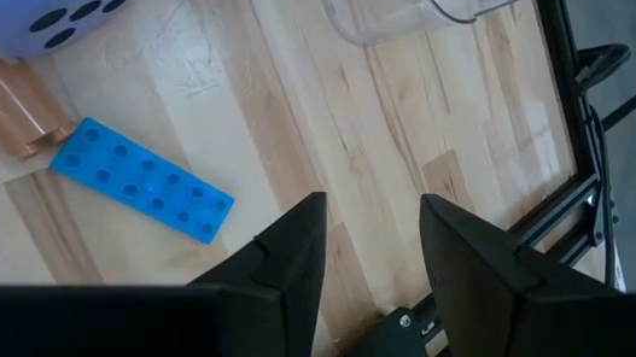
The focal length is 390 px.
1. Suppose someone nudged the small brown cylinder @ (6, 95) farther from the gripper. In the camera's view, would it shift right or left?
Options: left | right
left
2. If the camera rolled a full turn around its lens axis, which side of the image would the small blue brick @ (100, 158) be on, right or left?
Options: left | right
left
